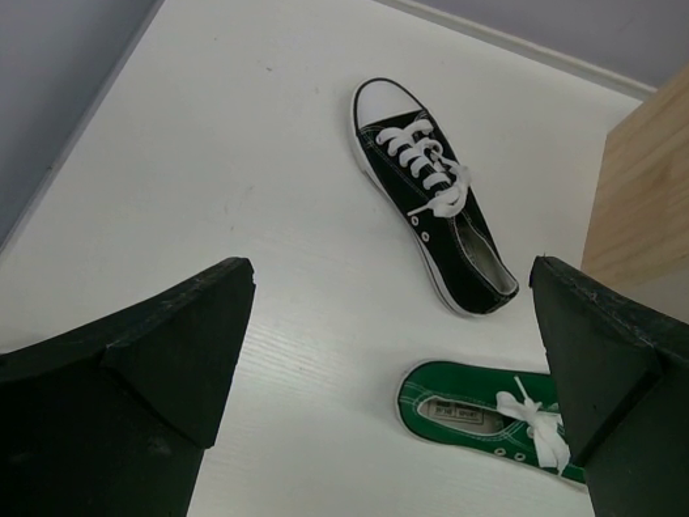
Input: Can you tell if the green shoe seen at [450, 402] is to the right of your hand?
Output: yep
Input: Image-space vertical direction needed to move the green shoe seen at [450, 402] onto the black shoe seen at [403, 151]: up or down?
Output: up
